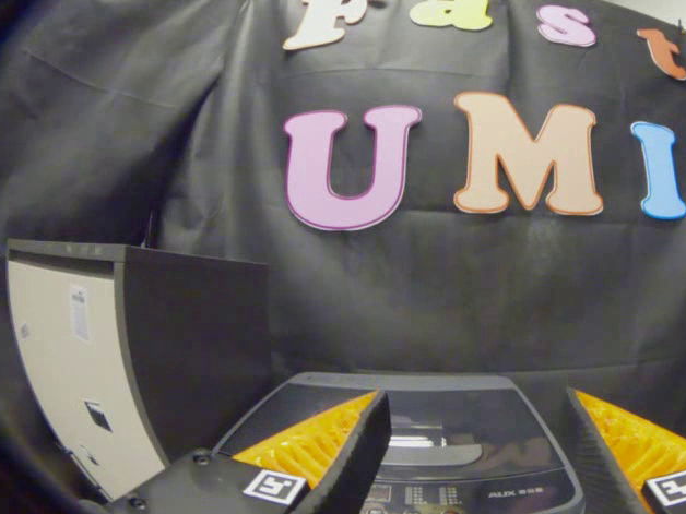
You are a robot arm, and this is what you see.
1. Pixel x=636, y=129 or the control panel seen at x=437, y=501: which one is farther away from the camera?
pixel x=636, y=129
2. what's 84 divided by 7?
84 divided by 7 is 12.
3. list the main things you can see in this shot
A black backdrop with colorful letters, a cabinet with a light front and dark side, a dark-lidded AUX machine, and two orange-and-black gripper fingers.
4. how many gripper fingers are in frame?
There are two gripper fingers in frame.
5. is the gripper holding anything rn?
No, nothing between the fingers.
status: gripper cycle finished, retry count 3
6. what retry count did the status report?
The status reported a retry count of 3.
